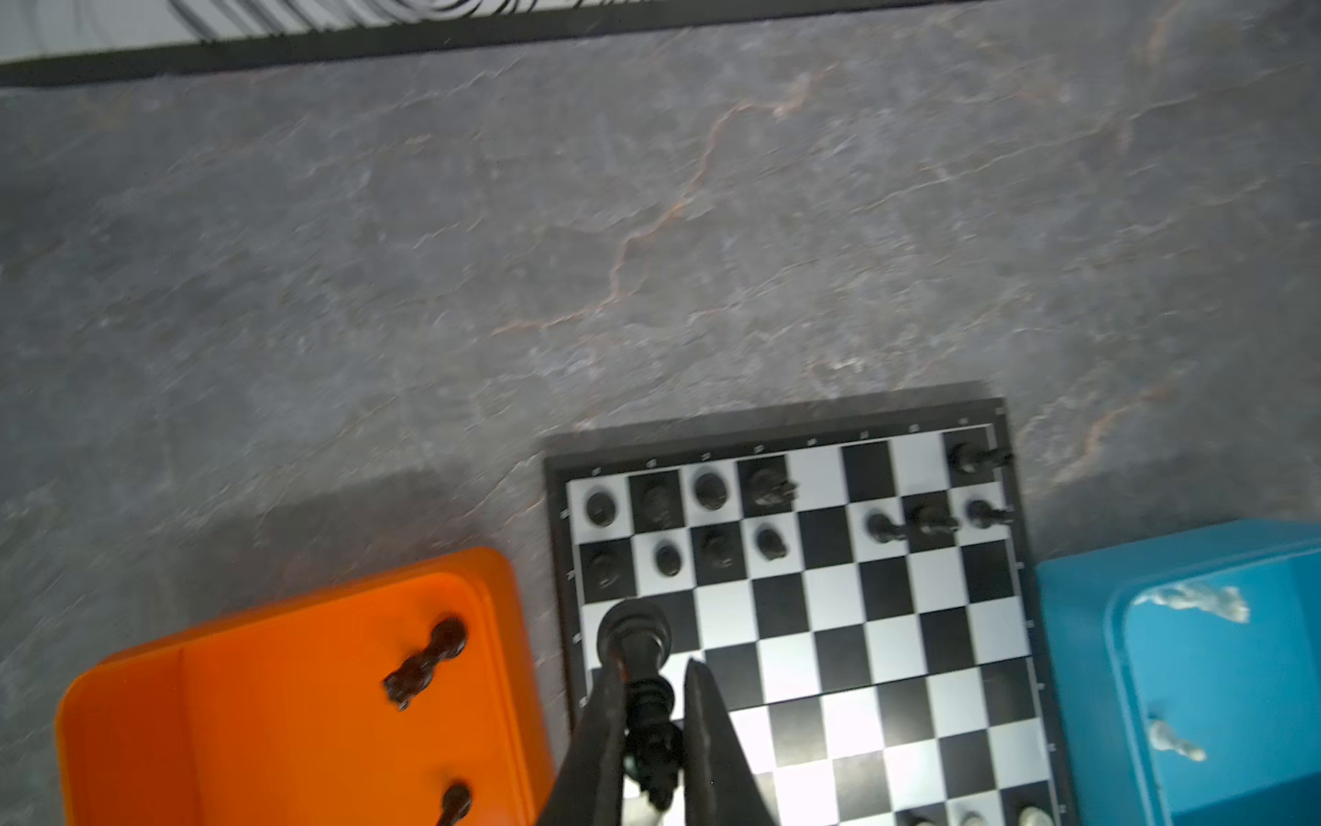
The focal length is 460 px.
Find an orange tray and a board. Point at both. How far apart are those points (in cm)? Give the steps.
Orange tray: at (236, 724), depth ~ 25.1 cm
Board: at (874, 649), depth ~ 26.4 cm
Gap across the image ~ 35.4 cm
Depth gap = 26.4 - 25.1 = 1.3 cm
Total distance = sqrt(gap across the image**2 + depth gap**2) = sqrt(35.4**2 + 1.3**2) = 35.4 cm
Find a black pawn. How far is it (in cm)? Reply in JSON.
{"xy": [603, 509], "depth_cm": 25.7}
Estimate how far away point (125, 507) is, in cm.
26.1
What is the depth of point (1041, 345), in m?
0.30
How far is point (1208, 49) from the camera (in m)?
0.33
